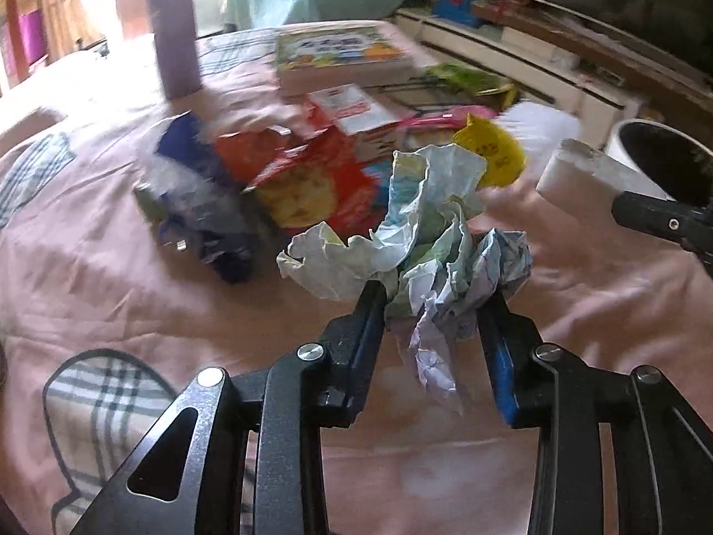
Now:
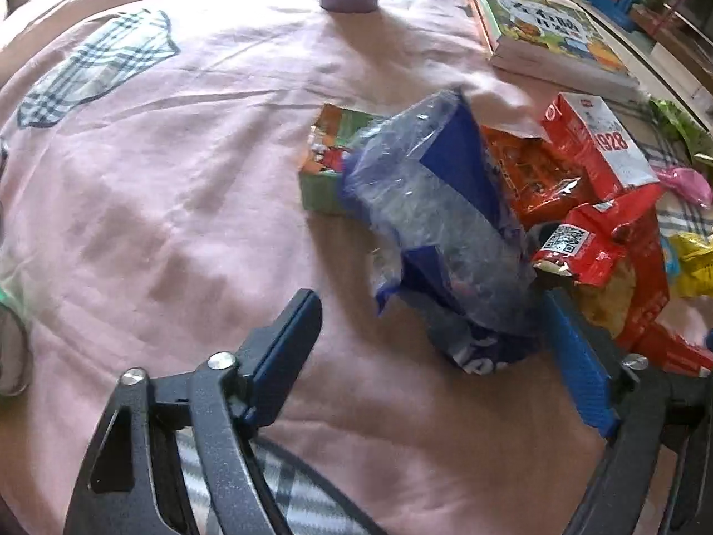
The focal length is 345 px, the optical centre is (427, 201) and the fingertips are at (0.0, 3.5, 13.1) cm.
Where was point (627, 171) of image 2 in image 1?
[360, 124]
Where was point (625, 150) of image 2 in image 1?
[367, 112]
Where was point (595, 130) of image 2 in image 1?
[338, 108]
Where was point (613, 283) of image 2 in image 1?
[309, 190]
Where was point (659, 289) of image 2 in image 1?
[360, 186]
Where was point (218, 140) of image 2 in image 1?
[101, 200]
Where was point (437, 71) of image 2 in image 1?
[234, 116]
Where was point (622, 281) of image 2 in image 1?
[322, 188]
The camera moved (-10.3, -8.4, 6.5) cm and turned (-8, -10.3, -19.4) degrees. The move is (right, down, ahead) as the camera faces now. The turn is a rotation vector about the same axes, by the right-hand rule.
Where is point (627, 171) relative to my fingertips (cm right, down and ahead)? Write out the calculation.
Match in image 1: (360, 124)
Lens distortion: too large to triangulate
Depth by eye ≈ 19.2 cm
Right of the camera ≈ 12.7 cm
Down from the camera ≈ -1.9 cm
Offset = (right, down, depth) - fingertips = (12.7, -1.9, 19.2) - (0.0, 3.5, 13.1) = (12.7, -5.4, 6.1) cm
Is that point where the fingertips would close? no
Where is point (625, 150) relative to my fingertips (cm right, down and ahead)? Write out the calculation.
Match in image 1: (367, 112)
Lens distortion: too large to triangulate
Depth by eye ≈ 20.6 cm
Right of the camera ≈ 13.6 cm
Down from the camera ≈ -3.5 cm
Offset = (right, down, depth) - fingertips = (13.6, -3.5, 20.6) - (0.0, 3.5, 13.1) = (13.6, -7.0, 7.5) cm
Is that point where the fingertips would close? no
